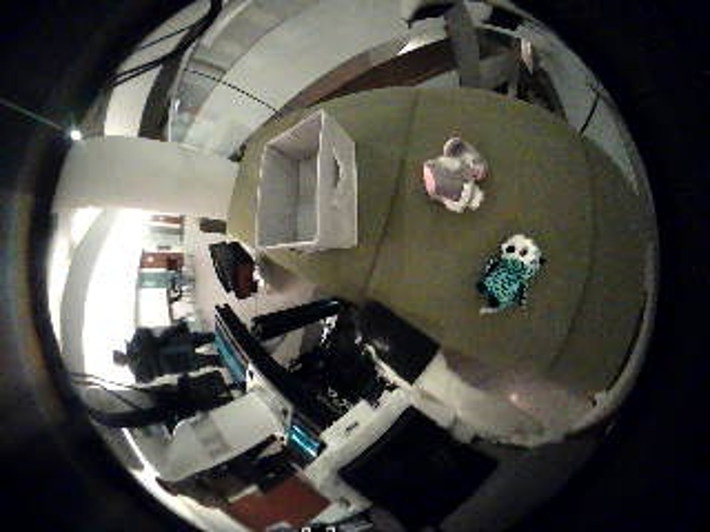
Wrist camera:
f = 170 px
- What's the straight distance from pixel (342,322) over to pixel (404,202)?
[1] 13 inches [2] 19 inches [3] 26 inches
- 2
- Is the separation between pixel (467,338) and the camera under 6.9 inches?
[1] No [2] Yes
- 1
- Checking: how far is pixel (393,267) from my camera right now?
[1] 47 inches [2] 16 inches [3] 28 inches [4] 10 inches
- 2
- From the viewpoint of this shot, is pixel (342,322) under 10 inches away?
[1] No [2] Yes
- 1
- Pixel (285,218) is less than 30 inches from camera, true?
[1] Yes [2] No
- 1
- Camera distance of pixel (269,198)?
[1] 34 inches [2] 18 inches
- 2
